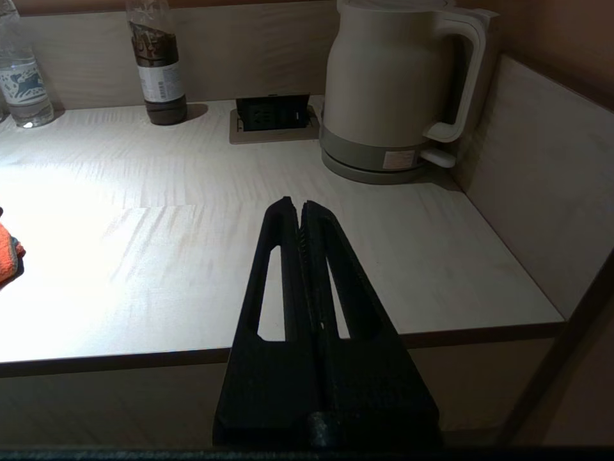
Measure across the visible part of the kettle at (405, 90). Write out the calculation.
True size ≈ 17.1 cm
Endpoints: (326, 82), (483, 99)
Size in the image = √((483 − 326)² + (99 − 82)²) = 158 px
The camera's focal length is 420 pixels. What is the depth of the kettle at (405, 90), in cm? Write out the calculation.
Depth = focal length × true size / size in the image = 420 × 17.1 / 158 = 45.5 cm
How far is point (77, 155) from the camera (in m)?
0.585
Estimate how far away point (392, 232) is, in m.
0.429
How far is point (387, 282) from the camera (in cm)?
37.5
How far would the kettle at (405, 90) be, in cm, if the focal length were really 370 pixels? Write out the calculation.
Depth = focal length × true size / size in the image = 370 × 17.1 / 158 = 40.0 cm
